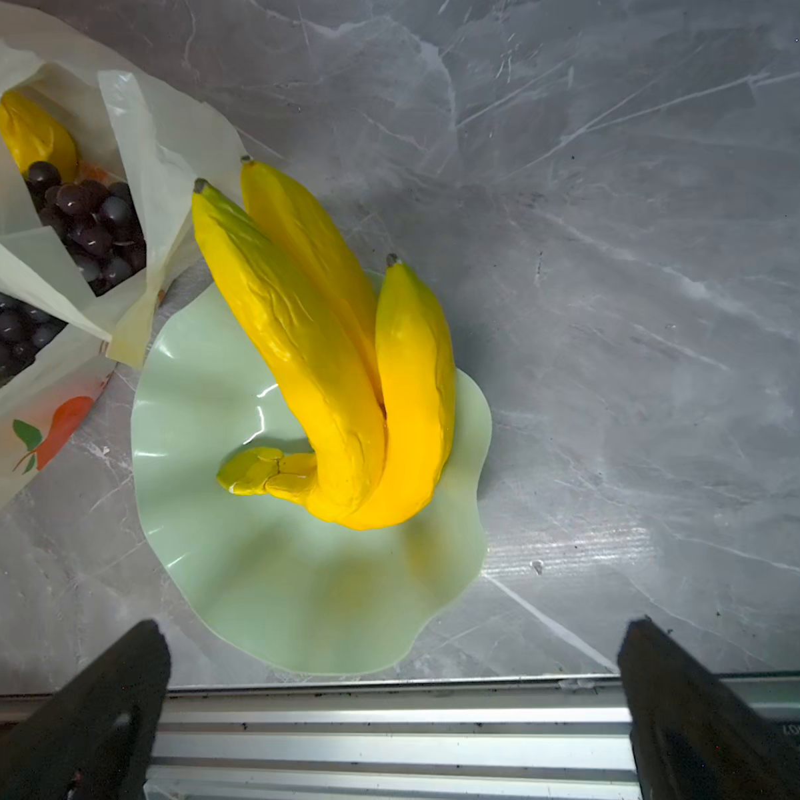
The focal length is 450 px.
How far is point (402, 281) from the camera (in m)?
0.18
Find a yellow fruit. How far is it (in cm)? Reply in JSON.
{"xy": [279, 304], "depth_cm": 16.8}
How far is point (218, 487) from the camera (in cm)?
30.7
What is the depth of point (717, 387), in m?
0.24
